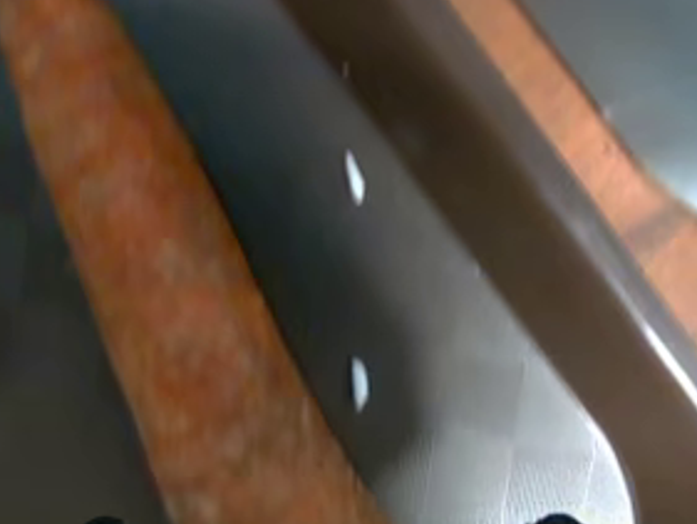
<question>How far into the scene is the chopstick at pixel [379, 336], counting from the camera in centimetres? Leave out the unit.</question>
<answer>not visible</answer>
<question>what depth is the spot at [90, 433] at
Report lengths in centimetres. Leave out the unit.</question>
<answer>11.6</answer>
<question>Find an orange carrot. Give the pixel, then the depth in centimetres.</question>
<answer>[194, 346], 9.6 cm</answer>
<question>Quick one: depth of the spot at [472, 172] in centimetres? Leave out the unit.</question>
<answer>11.2</answer>
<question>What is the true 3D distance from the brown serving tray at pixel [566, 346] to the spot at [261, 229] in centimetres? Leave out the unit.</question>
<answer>4.8</answer>
